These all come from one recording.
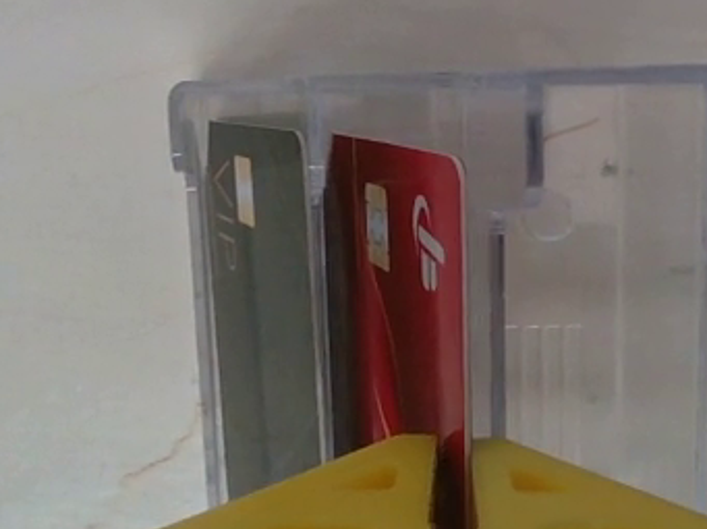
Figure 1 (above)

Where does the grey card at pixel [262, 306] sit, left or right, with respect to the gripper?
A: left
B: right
A
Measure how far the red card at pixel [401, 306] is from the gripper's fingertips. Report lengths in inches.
0.8 in.
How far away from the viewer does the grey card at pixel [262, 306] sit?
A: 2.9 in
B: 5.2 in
B
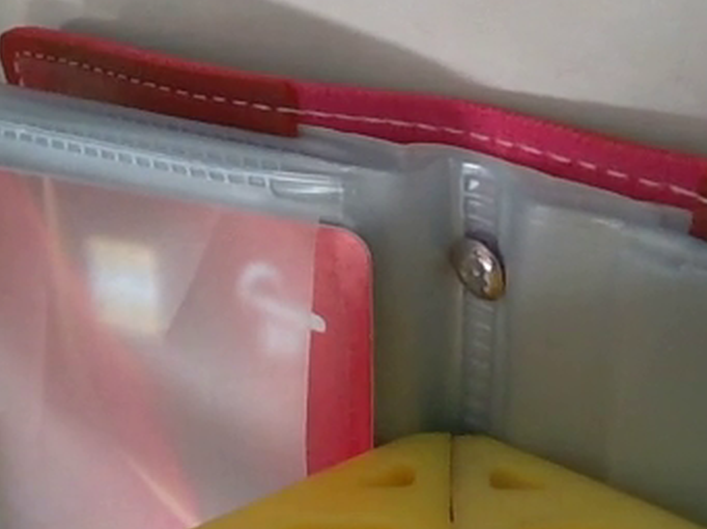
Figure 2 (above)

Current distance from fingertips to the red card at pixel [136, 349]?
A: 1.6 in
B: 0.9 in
A
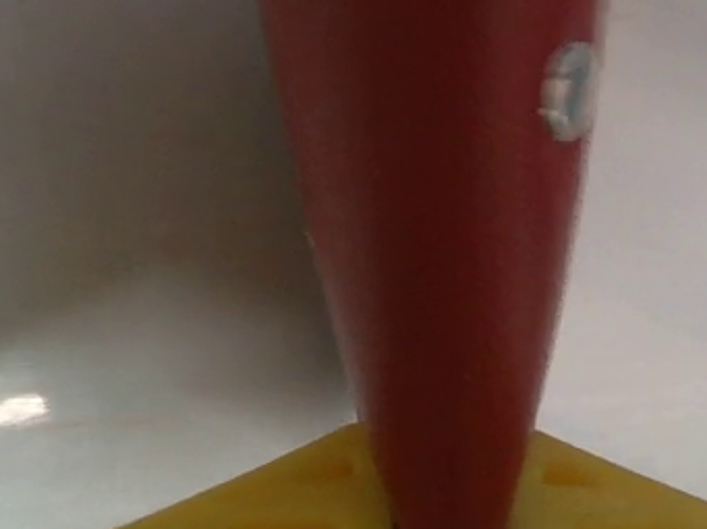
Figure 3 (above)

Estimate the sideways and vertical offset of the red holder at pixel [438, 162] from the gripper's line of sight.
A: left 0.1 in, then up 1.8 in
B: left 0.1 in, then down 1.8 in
A
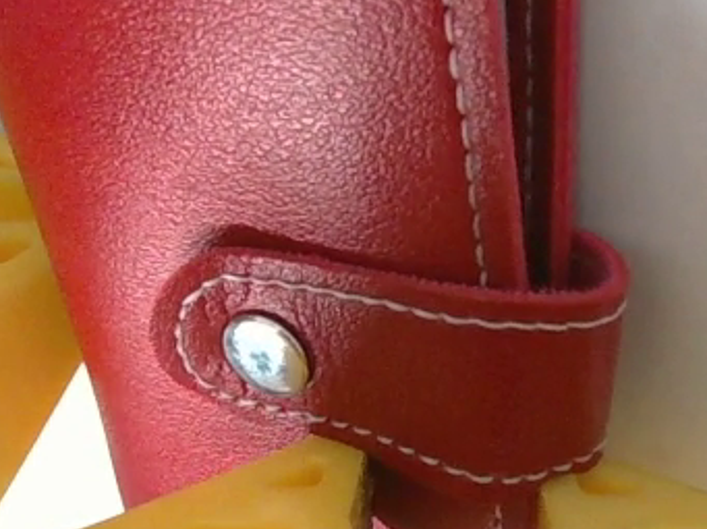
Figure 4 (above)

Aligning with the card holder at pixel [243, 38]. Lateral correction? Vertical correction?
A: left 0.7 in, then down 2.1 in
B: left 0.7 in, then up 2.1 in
B
